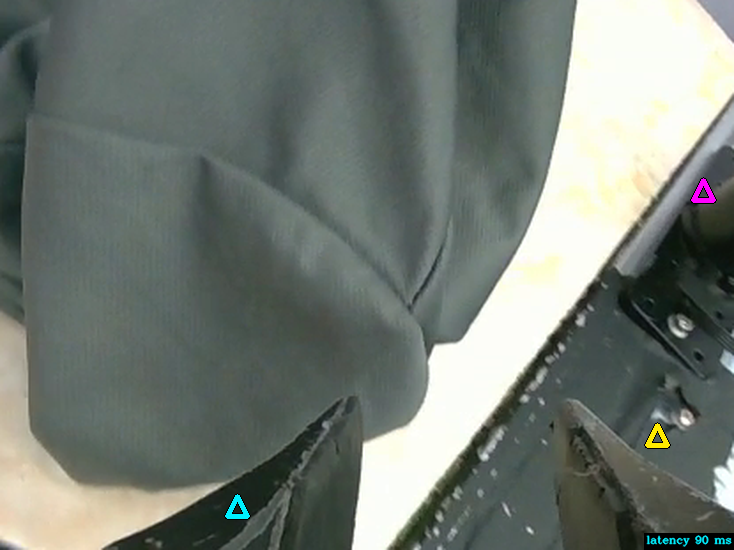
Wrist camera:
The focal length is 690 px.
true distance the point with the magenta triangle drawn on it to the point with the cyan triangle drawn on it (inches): 17.0
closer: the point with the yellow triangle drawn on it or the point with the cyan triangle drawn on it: point with the cyan triangle drawn on it
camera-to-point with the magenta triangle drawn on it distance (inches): 17.2
